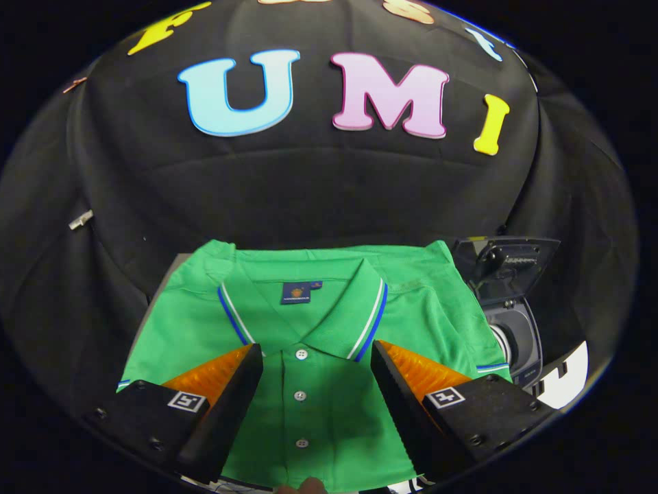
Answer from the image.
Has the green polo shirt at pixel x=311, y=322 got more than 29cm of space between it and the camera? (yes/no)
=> no
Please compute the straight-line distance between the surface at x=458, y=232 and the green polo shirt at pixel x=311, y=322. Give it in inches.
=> 34.7in
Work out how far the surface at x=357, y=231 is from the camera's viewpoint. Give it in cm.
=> 77.8cm
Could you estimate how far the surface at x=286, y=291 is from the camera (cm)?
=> 22.5cm
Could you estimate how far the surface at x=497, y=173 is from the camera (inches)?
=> 26.6in
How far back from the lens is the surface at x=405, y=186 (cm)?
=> 68.5cm
